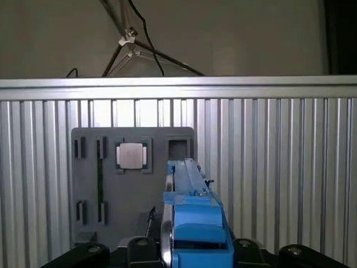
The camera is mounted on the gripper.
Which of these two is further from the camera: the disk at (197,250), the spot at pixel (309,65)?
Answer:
The spot at pixel (309,65), I'd say.
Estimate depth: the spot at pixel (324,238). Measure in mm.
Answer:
Its depth is about 499 mm.
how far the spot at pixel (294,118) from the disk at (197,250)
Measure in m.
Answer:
Around 0.440 m, point to point.
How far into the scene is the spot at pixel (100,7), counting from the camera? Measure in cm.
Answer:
Roughly 126.6 cm from the viewpoint.
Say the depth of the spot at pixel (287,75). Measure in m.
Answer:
It's roughly 1.290 m from the lens.
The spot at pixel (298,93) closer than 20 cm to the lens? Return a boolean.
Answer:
False
